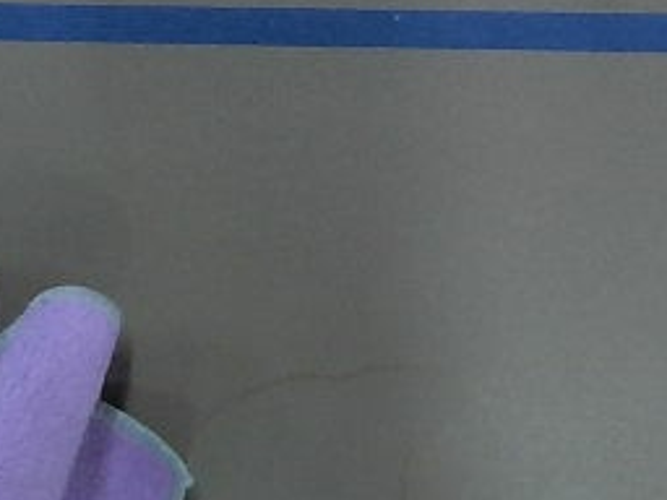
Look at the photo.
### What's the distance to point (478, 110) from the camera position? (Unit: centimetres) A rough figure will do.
Looks like 31 centimetres.

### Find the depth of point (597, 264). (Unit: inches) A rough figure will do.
It's roughly 12 inches from the lens.

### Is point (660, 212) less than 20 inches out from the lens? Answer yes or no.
Yes.

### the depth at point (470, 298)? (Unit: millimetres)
About 318 millimetres from the camera.

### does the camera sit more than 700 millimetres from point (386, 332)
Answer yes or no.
No.

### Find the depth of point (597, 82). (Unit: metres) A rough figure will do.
The depth is 0.31 metres.

